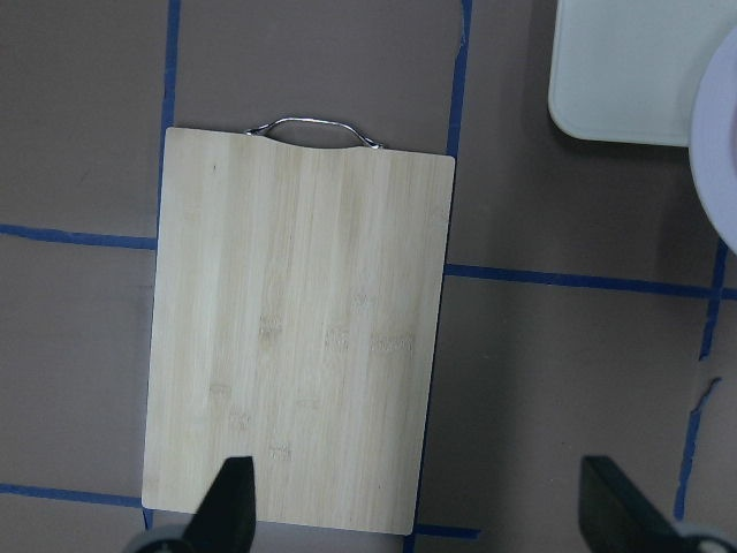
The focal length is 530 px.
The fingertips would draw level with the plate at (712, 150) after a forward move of 210 mm.
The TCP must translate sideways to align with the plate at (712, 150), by 212 mm to the right.
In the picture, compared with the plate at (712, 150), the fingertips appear lower.
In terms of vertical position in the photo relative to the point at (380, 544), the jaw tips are further up.
